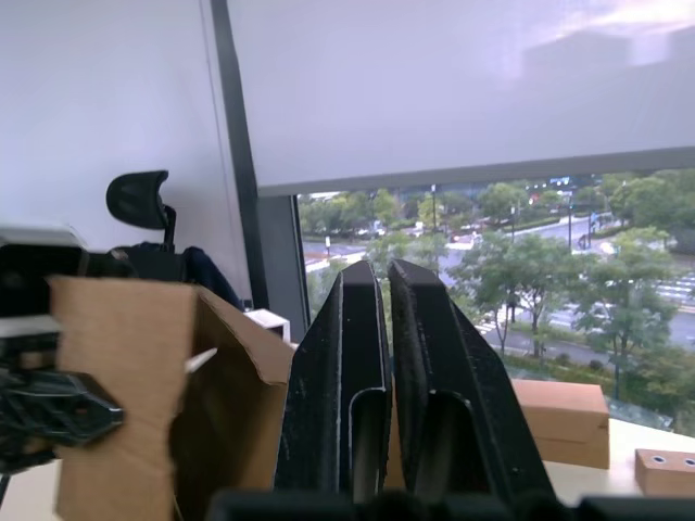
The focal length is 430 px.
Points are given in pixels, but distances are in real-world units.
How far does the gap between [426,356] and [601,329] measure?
0.988 m

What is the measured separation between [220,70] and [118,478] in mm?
1000

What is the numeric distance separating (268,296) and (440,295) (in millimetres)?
1008

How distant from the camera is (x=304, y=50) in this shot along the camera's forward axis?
2.917 feet

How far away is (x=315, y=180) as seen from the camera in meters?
0.916

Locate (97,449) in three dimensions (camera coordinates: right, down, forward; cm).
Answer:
(-9.0, 7.2, 15.3)

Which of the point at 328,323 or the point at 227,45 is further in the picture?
the point at 227,45

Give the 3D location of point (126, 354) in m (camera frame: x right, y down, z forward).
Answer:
(-0.076, 0.035, 0.148)

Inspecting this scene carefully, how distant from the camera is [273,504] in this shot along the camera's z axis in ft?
0.156

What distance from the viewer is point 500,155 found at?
2.411ft

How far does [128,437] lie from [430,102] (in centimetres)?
76.1

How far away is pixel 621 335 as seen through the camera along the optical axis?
862mm

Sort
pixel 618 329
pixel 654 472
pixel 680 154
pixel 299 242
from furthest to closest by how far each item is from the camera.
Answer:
1. pixel 299 242
2. pixel 618 329
3. pixel 680 154
4. pixel 654 472

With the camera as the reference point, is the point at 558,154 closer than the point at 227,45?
Yes

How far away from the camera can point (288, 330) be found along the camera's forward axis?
834 millimetres

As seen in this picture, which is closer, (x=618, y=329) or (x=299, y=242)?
(x=618, y=329)

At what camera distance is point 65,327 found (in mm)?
162

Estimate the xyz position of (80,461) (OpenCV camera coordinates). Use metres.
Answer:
(-0.098, 0.078, 0.157)

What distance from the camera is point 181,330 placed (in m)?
0.137

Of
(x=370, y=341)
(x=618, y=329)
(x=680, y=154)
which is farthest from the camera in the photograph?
(x=618, y=329)

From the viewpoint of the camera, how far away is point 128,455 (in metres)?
0.147

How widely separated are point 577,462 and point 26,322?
489mm
